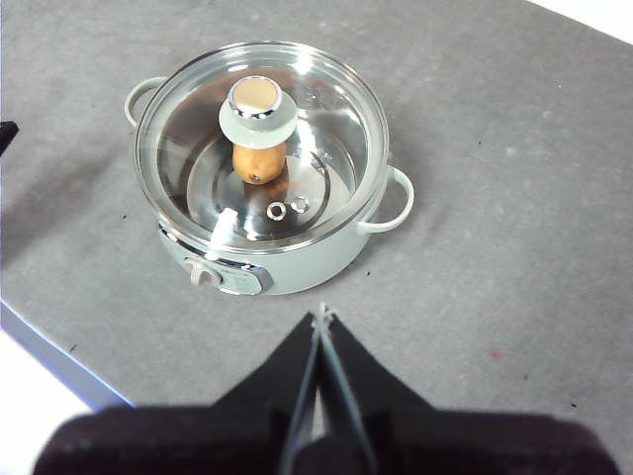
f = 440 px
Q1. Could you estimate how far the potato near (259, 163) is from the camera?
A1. 44.1 centimeters

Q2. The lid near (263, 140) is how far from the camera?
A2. 38.8 centimeters

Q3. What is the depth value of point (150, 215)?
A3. 54.1 centimeters

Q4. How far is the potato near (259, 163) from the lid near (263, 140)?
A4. 5.5 centimeters

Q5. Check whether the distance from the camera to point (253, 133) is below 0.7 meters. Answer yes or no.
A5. Yes

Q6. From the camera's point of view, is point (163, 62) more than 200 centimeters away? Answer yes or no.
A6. No

